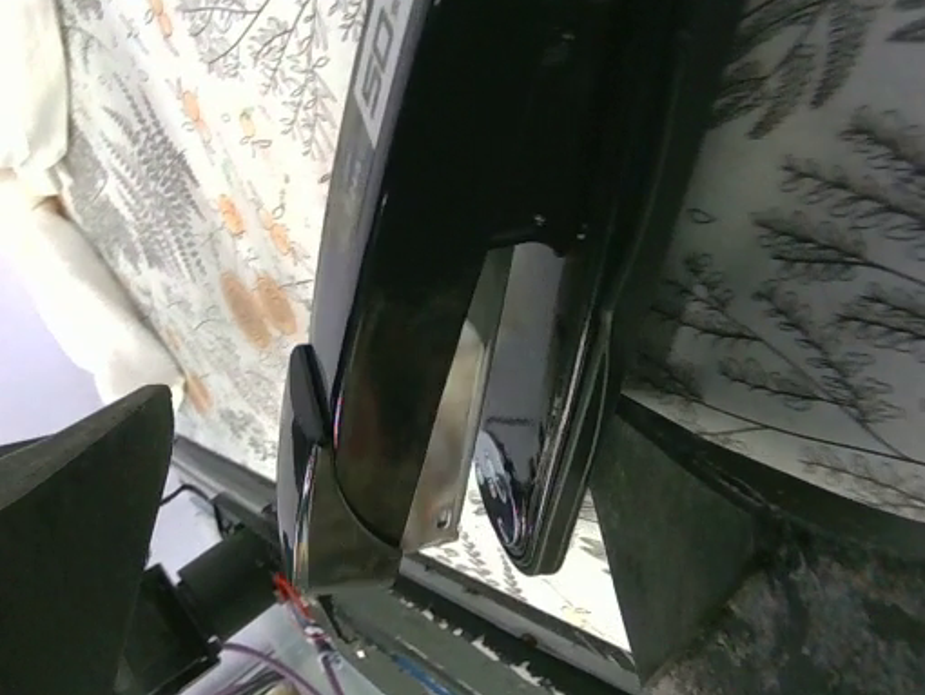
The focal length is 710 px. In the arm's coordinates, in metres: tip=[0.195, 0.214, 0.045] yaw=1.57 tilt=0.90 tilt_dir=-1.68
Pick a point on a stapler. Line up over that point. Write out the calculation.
Stapler: pixel (548, 37)
Going straight down, the gripper lands at: (512, 321)
Offset right in the image ~ 0.017 m
Offset up in the image ~ 0.081 m
Image right, in the arm's axes = (cos(yaw), sin(yaw)) = (cos(1.57), sin(1.57)) = (0.001, 1.000)
Image up, in the arm's axes = (-sin(yaw), cos(yaw)) = (-1.000, 0.001)
Move = offset right * image right + offset up * image up = 0.017 * (0.001, 1.000) + 0.081 * (-1.000, 0.001) = (-0.081, 0.017) m
Goal = tip + move = (0.195, 0.214) + (-0.081, 0.017) = (0.114, 0.231) m
Distance to move = sqrt((-0.081)**2 + 0.017**2) = 0.083 m
Lined up before the move (within 0.02 m)? 0.083 >= 0.02, so no
